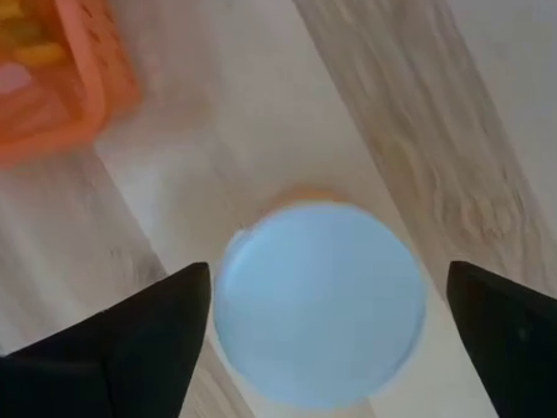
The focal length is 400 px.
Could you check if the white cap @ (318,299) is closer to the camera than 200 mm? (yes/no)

yes

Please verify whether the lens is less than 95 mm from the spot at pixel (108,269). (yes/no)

no

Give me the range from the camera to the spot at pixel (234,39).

I'd say 140 mm.

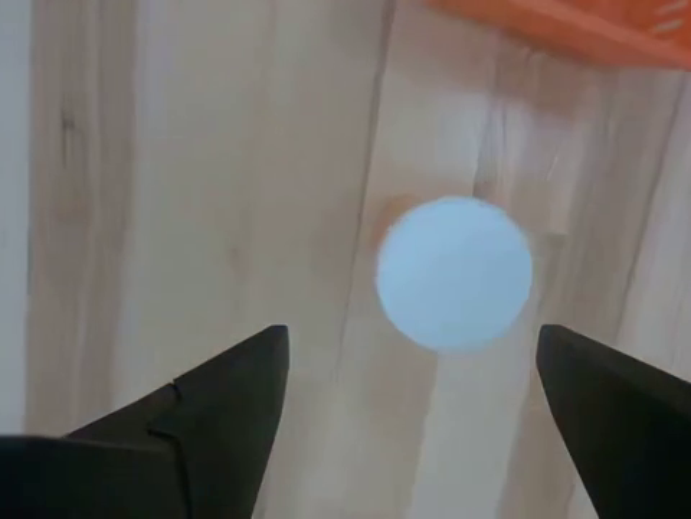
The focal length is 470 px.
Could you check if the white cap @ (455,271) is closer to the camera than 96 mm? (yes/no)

no

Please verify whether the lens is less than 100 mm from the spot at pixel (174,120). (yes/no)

no

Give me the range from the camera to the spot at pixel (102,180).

I'd say 191 mm.

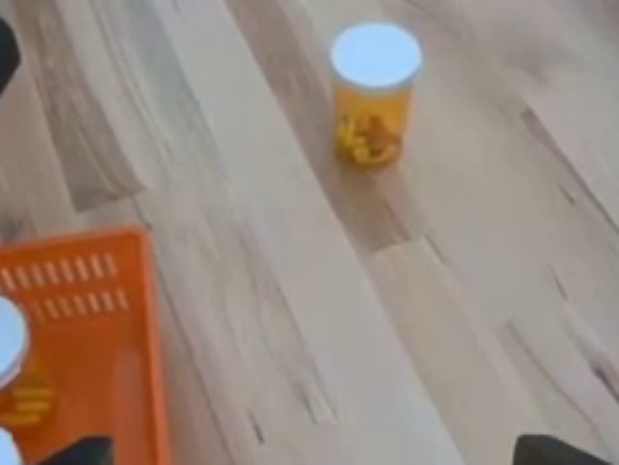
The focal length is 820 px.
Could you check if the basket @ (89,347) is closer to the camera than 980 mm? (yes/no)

yes

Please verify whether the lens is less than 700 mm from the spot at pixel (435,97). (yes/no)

yes

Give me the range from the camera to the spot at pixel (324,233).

I'd say 440 mm.

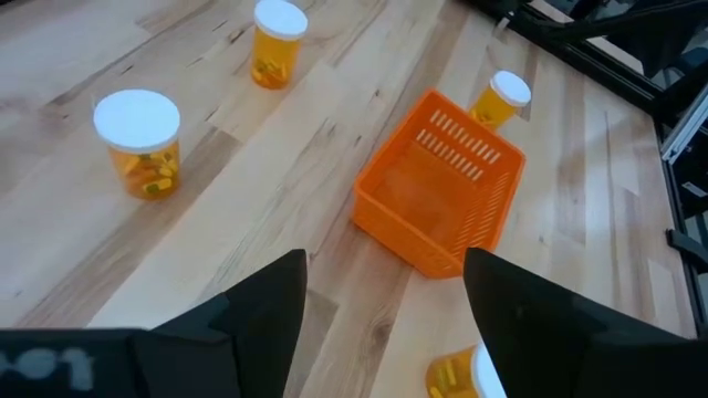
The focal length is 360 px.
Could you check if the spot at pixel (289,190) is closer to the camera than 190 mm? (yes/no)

no

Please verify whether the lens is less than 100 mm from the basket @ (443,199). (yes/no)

no

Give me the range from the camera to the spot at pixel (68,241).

I'd say 225 mm.

